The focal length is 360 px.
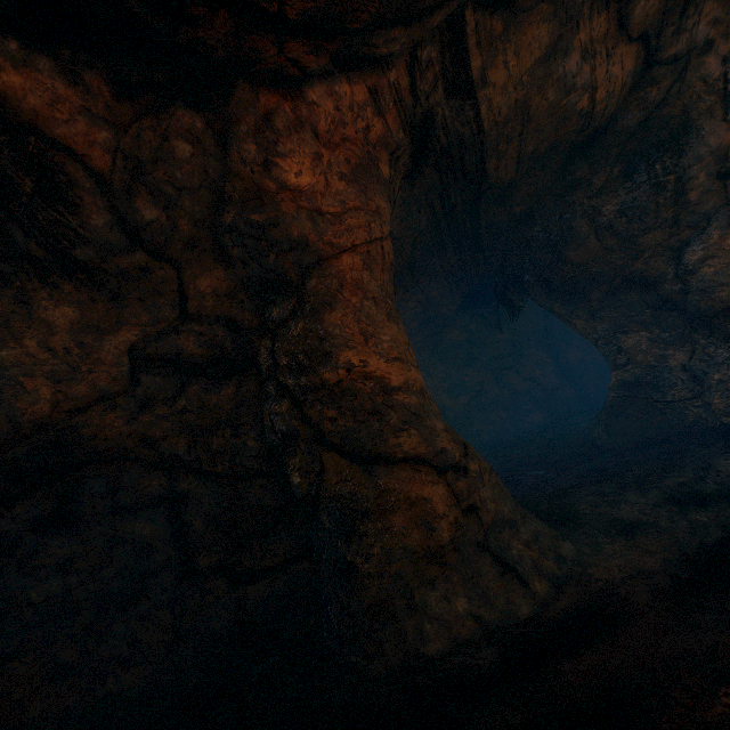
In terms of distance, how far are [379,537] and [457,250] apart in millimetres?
6934

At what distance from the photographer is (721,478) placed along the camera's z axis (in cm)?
407

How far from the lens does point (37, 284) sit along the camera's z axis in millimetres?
3283

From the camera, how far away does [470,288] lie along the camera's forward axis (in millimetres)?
10758

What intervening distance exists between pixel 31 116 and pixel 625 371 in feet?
30.8

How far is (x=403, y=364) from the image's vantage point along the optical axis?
348 cm

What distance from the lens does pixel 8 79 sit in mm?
2691

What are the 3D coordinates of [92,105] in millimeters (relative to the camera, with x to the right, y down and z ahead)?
(-2233, -2130, 2996)

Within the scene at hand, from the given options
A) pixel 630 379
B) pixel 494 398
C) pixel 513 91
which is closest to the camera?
pixel 513 91

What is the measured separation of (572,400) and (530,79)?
11294 mm

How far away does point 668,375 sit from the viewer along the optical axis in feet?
22.2

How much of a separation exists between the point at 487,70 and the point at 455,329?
8864 mm

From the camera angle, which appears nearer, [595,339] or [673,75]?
[673,75]

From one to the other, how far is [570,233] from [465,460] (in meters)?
5.14

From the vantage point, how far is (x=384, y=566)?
3.07 m

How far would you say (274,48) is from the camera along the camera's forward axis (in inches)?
113

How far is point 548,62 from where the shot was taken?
12.8ft

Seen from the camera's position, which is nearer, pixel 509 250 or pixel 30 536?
pixel 30 536

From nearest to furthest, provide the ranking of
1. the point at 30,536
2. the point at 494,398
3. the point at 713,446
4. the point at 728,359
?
the point at 30,536, the point at 713,446, the point at 728,359, the point at 494,398

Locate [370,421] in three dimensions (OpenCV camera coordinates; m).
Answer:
(0.05, 0.52, 3.36)

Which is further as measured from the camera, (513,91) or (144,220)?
(513,91)

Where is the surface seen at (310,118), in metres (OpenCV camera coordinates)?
(-0.50, -2.29, 3.39)

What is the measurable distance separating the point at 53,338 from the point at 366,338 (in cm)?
282
